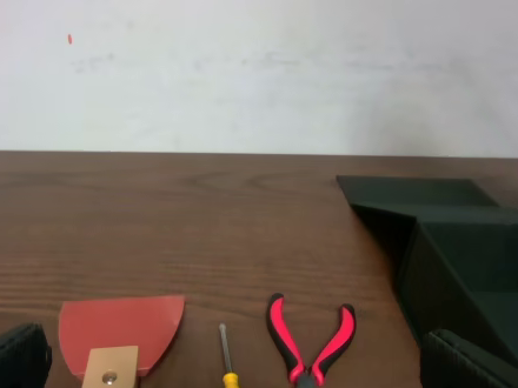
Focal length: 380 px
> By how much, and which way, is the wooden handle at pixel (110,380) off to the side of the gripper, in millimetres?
Laterally, the wooden handle at pixel (110,380) lies away from the gripper tips by 86 millimetres to the left.
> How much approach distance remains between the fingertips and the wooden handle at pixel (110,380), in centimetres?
The wooden handle at pixel (110,380) lies ahead of the gripper tips, along the gripper axis, by 11.0 centimetres.
